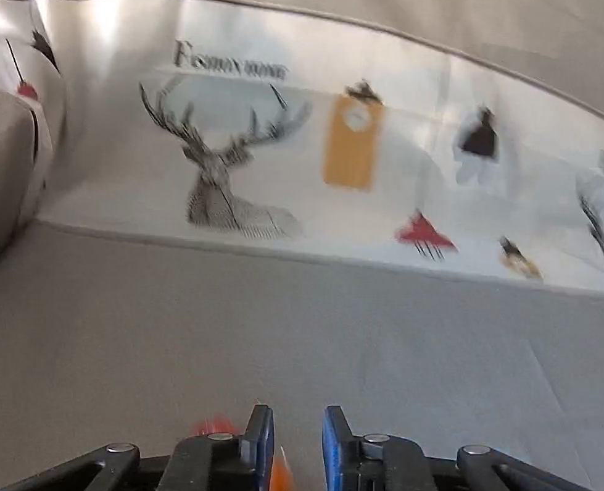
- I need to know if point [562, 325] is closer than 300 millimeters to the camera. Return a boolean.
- False
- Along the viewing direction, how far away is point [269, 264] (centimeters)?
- Approx. 43.6 centimeters.
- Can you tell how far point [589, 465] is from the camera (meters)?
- Approx. 0.305 meters.
